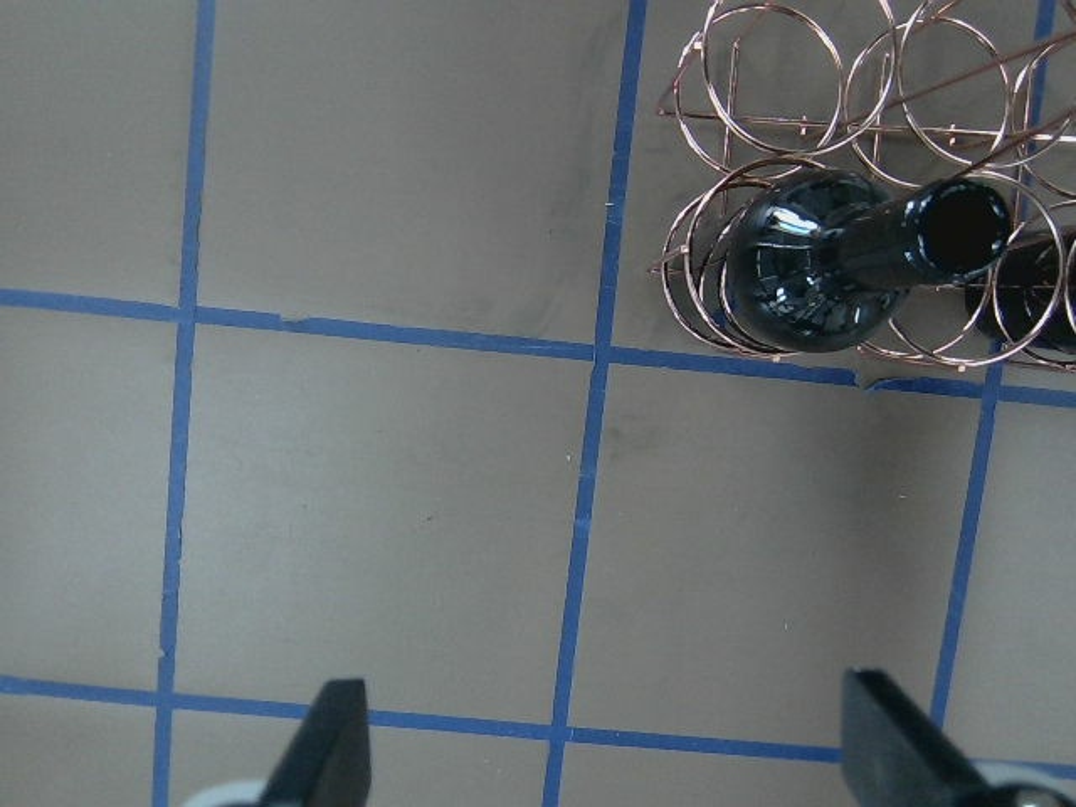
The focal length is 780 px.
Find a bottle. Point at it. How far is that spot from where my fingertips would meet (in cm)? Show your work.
Where the fingertips would meet: at (600, 690), depth ≈ 16.0 cm
Bottle: at (828, 256), depth ≈ 26.9 cm
Ahead = object depth − fingertip depth = 26.9 − 16.0 = 10.9 cm
Right of the fingertips ≈ 8.6 cm
Down from the fingertips ≈ -10.9 cm
Distance = √(ahead² + right² + down²) = √(10.9² + 8.6² + (-10.9)²) = 17.7 cm
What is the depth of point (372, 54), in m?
0.441
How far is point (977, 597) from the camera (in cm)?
48.2
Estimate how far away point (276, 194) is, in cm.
44.9
